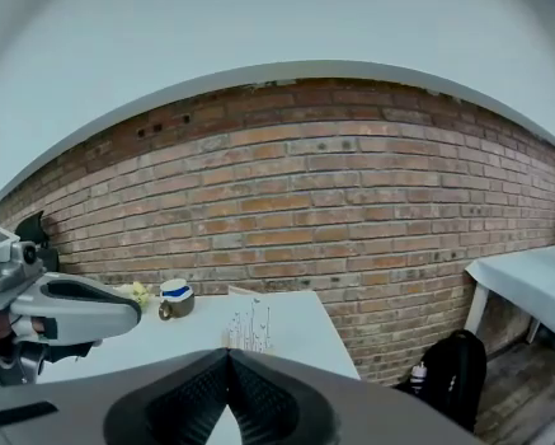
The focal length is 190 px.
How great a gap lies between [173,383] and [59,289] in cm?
16.3

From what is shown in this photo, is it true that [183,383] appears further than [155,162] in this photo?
No

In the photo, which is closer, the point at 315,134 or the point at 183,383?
the point at 183,383

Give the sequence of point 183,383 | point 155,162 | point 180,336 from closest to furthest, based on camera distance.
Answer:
1. point 183,383
2. point 180,336
3. point 155,162

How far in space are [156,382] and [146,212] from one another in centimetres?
75.0

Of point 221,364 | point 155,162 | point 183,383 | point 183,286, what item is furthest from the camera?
point 155,162

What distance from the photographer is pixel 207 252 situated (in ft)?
2.156

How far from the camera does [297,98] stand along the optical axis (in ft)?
2.076

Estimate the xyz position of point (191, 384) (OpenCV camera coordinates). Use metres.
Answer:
(-0.032, 0.064, 0.054)

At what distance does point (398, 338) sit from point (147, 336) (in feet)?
3.210

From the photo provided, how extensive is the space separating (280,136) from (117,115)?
0.579m

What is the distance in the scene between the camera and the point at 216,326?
39.6cm

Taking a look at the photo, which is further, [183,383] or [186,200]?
[186,200]

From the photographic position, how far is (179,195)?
637mm

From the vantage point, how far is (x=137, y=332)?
1.125 feet

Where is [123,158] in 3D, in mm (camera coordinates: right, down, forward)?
(-590, -286, 611)

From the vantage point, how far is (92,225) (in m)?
0.621

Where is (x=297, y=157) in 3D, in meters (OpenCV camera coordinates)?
(0.070, -0.217, 0.649)

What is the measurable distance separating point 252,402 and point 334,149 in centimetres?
70.3

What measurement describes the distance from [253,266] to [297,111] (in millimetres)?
556

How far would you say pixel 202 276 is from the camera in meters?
0.663

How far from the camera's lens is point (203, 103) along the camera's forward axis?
616 mm

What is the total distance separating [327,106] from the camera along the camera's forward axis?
0.640 meters
